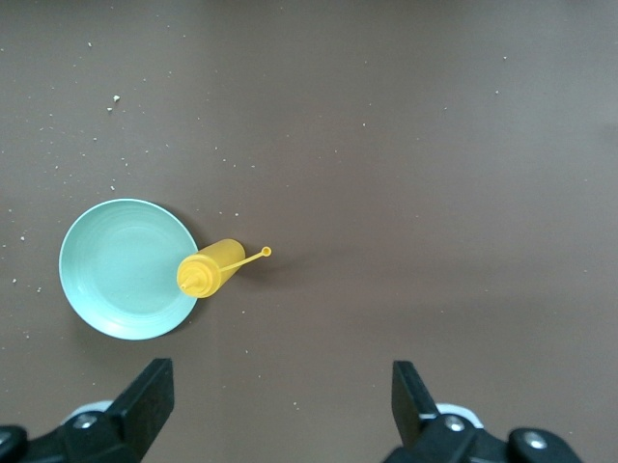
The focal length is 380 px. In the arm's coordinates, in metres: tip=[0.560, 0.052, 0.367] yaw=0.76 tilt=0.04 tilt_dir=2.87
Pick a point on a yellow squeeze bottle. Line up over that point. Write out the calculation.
Yellow squeeze bottle: pixel (207, 269)
Going straight down, the gripper lands at: (307, 254)
Error right in the image ~ -0.098 m
Error up in the image ~ 0.005 m, after correcting for the viewing angle (in raw pixels, the point is below the landing spot)
Image right, in the arm's axes = (cos(yaw), sin(yaw)) = (cos(0.76), sin(0.76)) = (0.725, 0.689)
Image up, in the arm's axes = (-sin(yaw), cos(yaw)) = (-0.689, 0.725)
Move = error right * image right + error up * image up = -0.098 * (0.725, 0.689) + 0.005 * (-0.689, 0.725) = (-0.074, -0.064) m
New position = tip + move = (0.560, 0.052) + (-0.074, -0.064) = (0.486, -0.012) m
Length of the move = sqrt((-0.074)**2 + (-0.064)**2) = 0.098 m
Lined up already (within 0.02 m)? 0.098 >= 0.02, so no
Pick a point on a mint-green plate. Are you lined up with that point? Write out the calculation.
Mint-green plate: pixel (123, 251)
Going straight down, the gripper lands at: (307, 254)
Error right in the image ~ -0.263 m
Error up in the image ~ 0.007 m
Image right, in the arm's axes = (cos(yaw), sin(yaw)) = (cos(0.76), sin(0.76)) = (0.725, 0.689)
Image up, in the arm's axes = (-sin(yaw), cos(yaw)) = (-0.689, 0.725)
Move = error right * image right + error up * image up = -0.263 * (0.725, 0.689) + 0.007 * (-0.689, 0.725) = (-0.195, -0.176) m
New position = tip + move = (0.560, 0.052) + (-0.195, -0.176) = (0.365, -0.124) m
Length of the move = sqrt((-0.195)**2 + (-0.176)**2) = 0.263 m
Lined up (within 0.02 m)? 0.263 >= 0.02, so no
